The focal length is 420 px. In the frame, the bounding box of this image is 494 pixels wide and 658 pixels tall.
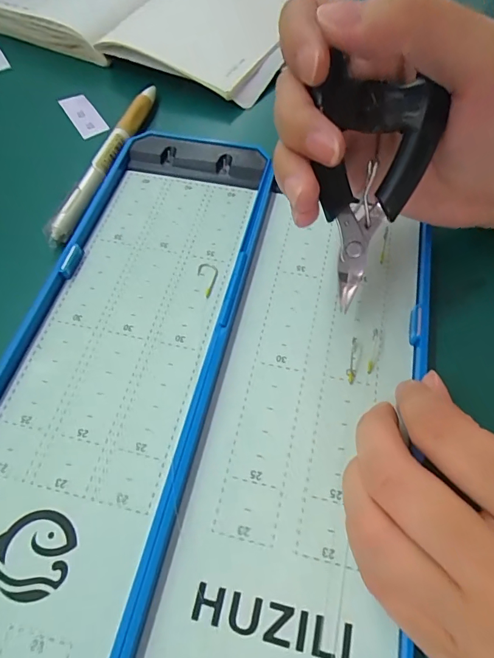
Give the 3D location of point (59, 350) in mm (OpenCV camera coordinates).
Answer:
(-86, 10, 193)

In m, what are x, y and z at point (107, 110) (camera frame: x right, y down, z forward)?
(-0.116, -0.183, 0.353)

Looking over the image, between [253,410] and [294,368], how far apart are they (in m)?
0.026

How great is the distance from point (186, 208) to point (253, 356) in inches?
3.90

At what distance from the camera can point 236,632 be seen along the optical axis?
0.454ft

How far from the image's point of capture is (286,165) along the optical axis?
0.508 ft

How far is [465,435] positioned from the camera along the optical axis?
0.406 feet

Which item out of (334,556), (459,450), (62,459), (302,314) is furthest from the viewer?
(302,314)

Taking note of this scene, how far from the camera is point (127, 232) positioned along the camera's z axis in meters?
0.228

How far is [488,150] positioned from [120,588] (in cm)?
20.2

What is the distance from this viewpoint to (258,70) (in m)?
0.293

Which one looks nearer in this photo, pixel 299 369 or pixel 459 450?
pixel 459 450

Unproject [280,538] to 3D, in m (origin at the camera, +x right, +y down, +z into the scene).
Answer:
(0.012, 0.075, 0.152)

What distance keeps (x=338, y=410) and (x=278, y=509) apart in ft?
0.152

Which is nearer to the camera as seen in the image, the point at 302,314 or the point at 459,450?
the point at 459,450

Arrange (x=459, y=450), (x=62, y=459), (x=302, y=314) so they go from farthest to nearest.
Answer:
(x=302, y=314) > (x=62, y=459) > (x=459, y=450)

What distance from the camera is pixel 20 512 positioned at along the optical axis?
0.159m

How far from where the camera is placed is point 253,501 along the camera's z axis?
159mm

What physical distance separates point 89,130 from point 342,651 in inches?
12.07

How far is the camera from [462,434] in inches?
4.90

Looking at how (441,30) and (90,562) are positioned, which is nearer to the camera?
(441,30)

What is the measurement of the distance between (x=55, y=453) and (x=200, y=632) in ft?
0.279

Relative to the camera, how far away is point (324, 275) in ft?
0.687
